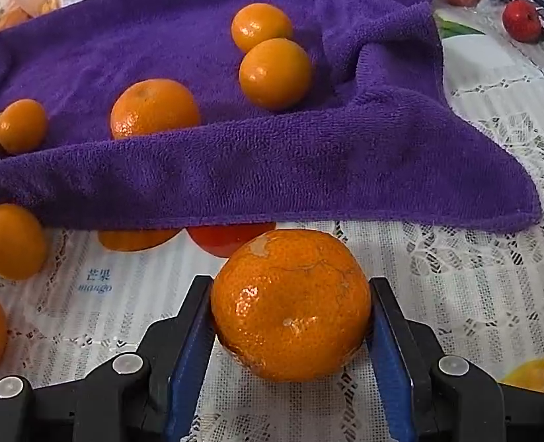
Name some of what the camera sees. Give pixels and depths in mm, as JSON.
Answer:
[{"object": "towel", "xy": [217, 164], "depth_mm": 140}, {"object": "large orange", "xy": [291, 316], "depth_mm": 93}, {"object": "small red fruit", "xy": [521, 20], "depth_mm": 191}]

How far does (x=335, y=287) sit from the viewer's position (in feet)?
0.314

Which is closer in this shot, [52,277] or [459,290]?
[459,290]

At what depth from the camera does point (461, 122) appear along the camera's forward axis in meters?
0.129

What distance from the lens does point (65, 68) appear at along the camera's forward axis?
0.899ft

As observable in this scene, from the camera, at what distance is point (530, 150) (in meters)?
0.150

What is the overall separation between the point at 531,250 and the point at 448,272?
0.111 feet

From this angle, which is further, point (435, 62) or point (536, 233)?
point (435, 62)

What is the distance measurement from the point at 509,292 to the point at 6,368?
0.632 feet

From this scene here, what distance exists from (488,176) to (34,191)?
7.27 inches

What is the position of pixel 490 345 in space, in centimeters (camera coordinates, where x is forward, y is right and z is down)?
(11.0, 6.7, 4.0)

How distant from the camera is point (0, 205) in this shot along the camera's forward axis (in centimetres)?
15.3

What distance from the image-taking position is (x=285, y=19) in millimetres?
202

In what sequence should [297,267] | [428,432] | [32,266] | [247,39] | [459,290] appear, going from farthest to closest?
[247,39], [32,266], [459,290], [297,267], [428,432]

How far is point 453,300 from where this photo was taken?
0.122m

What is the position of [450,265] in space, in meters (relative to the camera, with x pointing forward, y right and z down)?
(0.130, 0.061, 0.016)

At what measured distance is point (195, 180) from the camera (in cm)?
14.5

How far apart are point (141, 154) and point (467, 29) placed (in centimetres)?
20.0
